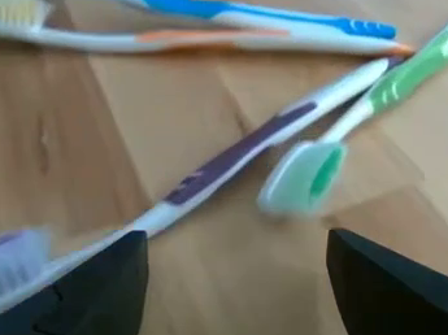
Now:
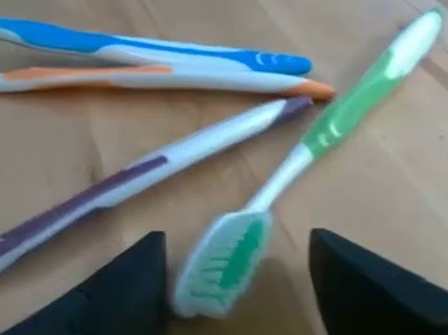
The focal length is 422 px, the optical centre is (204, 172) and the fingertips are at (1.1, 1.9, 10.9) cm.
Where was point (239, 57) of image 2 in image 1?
[335, 23]
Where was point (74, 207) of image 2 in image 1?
[252, 145]
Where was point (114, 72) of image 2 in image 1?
[237, 35]
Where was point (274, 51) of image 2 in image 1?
[361, 18]
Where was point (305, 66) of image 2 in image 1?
[392, 32]
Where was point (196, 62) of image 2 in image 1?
[301, 28]
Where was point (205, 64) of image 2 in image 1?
[309, 29]
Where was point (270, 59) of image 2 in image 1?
[362, 25]
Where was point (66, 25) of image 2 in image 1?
out of view
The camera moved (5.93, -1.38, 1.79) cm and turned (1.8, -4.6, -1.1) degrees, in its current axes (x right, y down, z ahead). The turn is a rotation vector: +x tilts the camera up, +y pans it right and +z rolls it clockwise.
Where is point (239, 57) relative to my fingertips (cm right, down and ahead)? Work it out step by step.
Match in image 1: (335, 23)
Lens distortion: small
Corrected for the turn = (335, 23) rotated by (-1.8, 4.6, 1.1) degrees = (374, 37)
Disparity in x = 374 − 239 = 135 px
Pixels from centre = 374 − 204 = 170 px
Depth = (focal length × move right − pixels from centre × move ahead) ÷ disparity = (422 × 5.93 − 170 × 1.79) ÷ 135 = (2502.46 − 304.3) ÷ 135 = 2198.16 ÷ 135 = 16.3 cm
Right of the camera = (x − centre x) × depth ÷ focal length = (239 − 204) × 16.3 ÷ 422 = 1.4 cm
Down from the camera = (y − centre y) × depth ÷ focal length = (57 − 172) × 16.3 ÷ 422 = -4.4 cm
From the fingertips = (right, down, depth) − fingertips = (1.4, -4.4, 16.3) − (1.1, 1.9, 10.9) = (0.3, -6.3, 5.4) cm
Would closing now pinch that exact spot? no
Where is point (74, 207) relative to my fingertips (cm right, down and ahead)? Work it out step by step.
Match in image 1: (252, 145)
Lens distortion: small
Corrected for the turn = (252, 145) rotated by (-1.8, 4.6, 1.1) degrees = (287, 159)
Disparity in x = 287 − 74 = 213 px
Pixels from centre = 287 − 204 = 83 px
Depth = (focal length × move right − pixels from centre × move ahead) ÷ disparity = (422 × 5.93 − 83 × 1.79) ÷ 213 = (2502.46 − 148.57) ÷ 213 = 2353.89 ÷ 213 = 11.1 cm
Right of the camera = (x − centre x) × depth ÷ focal length = (74 − 204) × 11.1 ÷ 422 = -3.4 cm
Down from the camera = (y − centre y) × depth ÷ focal length = (207 − 172) × 11.1 ÷ 422 = 0.9 cm
From the fingertips = (right, down, depth) − fingertips = (-3.4, 0.9, 11.1) − (1.1, 1.9, 10.9) = (-4.5, -1.0, 0.2) cm
Would closing now pinch that exact spot? maybe
